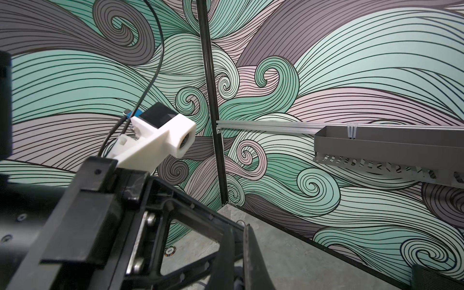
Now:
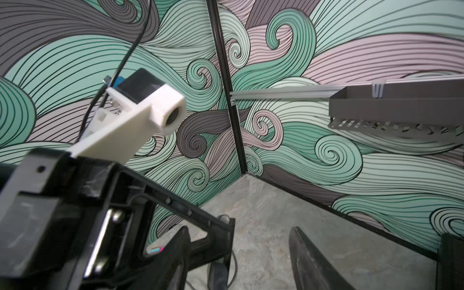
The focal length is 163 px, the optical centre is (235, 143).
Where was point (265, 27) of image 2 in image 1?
[254, 67]
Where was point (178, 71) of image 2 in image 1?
[167, 96]
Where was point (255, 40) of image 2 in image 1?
[244, 78]
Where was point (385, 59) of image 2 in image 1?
[356, 106]
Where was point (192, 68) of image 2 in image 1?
[182, 95]
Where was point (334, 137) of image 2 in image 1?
[314, 170]
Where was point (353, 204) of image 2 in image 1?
[333, 237]
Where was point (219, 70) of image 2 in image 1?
[207, 99]
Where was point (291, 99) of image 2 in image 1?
[276, 132]
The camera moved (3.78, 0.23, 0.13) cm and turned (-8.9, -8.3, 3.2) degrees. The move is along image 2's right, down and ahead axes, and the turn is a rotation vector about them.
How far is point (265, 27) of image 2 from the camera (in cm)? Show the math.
In image 1: (254, 67)
Lens distortion: small, but non-square pixels can throw off triangulation
Depth: about 54.0 cm
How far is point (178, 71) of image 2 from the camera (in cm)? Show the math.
In image 1: (167, 96)
Lens distortion: small
Without the rotation = (167, 96) rotated by (8.9, 8.3, -3.2) degrees = (187, 74)
Shift in x = 187 - 178 = 9 px, too small to triangulate
Depth: about 61.1 cm
